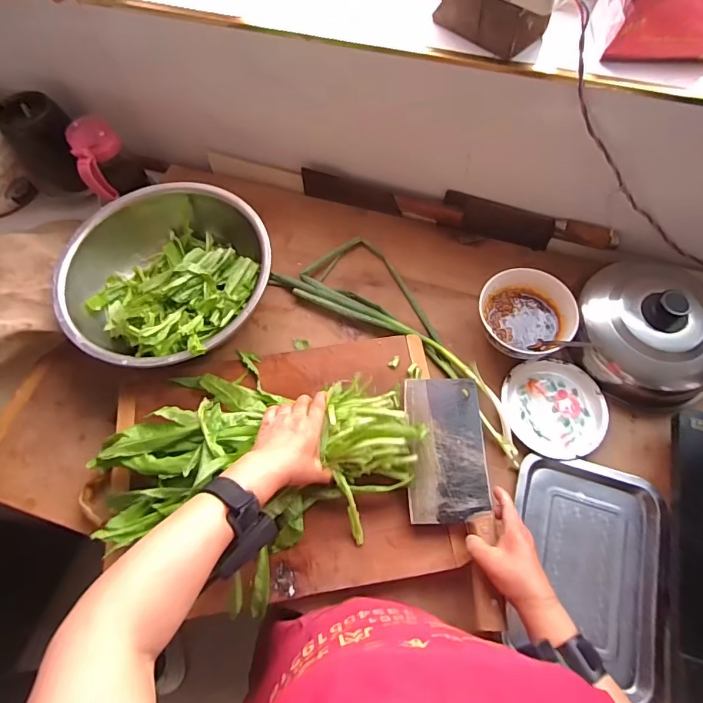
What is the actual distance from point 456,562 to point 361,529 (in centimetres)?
11.9

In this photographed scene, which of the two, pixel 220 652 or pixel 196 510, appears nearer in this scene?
pixel 196 510

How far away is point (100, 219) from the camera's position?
0.678m

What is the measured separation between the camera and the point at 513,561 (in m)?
0.474

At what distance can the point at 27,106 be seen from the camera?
0.742 m

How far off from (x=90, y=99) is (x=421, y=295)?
2.247 ft

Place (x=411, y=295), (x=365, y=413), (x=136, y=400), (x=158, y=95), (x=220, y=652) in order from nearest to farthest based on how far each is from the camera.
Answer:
1. (x=365, y=413)
2. (x=136, y=400)
3. (x=411, y=295)
4. (x=158, y=95)
5. (x=220, y=652)

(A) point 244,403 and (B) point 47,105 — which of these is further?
(B) point 47,105

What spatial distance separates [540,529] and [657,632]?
0.156 m

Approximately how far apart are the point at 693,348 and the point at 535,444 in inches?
10.44

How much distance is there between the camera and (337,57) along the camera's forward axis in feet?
2.473

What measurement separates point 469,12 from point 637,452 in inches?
24.26

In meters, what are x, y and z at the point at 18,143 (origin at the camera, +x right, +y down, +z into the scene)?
(-0.564, -0.354, 0.773)

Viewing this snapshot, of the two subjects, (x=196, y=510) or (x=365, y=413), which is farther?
(x=365, y=413)

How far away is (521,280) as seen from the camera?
67.3cm

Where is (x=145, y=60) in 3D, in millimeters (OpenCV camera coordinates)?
(-342, -486, 737)

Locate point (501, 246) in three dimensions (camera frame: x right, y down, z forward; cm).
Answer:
(25.7, -17.9, 73.9)

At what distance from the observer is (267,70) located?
30.06 inches

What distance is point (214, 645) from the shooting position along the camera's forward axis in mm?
1245

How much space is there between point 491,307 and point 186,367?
46.5 cm

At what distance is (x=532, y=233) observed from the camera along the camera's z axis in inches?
28.87

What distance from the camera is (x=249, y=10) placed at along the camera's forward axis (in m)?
0.628

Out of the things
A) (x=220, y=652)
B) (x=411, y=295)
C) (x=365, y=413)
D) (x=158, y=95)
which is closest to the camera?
(x=365, y=413)
